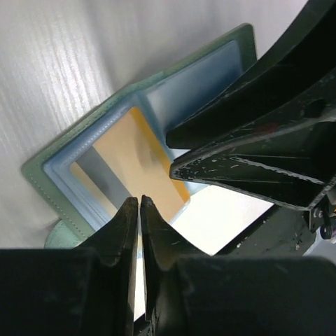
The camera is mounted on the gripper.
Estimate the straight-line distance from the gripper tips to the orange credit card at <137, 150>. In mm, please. 36
